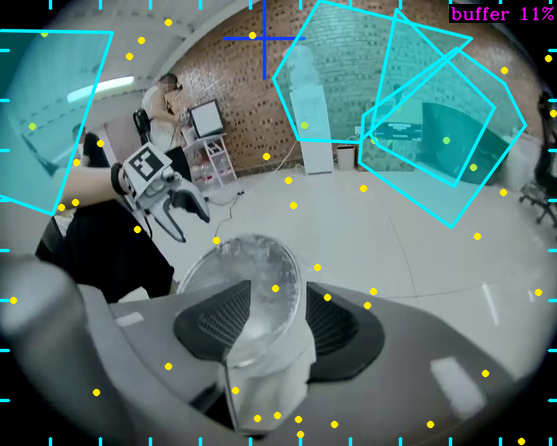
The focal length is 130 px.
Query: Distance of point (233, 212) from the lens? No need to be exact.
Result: about 1.10 m
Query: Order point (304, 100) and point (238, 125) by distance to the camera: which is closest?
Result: point (304, 100)
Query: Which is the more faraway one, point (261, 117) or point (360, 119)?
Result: point (261, 117)
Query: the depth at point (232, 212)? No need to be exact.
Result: about 1.11 m
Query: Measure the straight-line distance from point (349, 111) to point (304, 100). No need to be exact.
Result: about 0.61 m
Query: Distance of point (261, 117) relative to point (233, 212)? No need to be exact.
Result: about 1.35 m
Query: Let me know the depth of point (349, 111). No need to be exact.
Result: about 1.11 m
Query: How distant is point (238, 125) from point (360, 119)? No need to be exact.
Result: about 1.60 m
